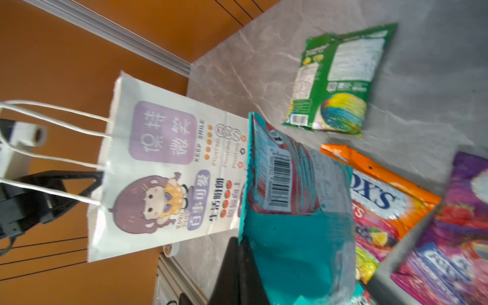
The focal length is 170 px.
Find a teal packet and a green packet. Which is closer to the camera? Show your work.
Teal packet: pixel (297, 221), depth ≈ 10.7 cm
Green packet: pixel (339, 58), depth ≈ 26.2 cm
Depths: 10.7 < 26.2
Closer: teal packet
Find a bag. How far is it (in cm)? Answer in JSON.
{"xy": [392, 203], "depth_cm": 19.9}
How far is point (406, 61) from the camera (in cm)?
22.5
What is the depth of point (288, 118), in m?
0.319
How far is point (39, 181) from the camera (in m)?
0.242
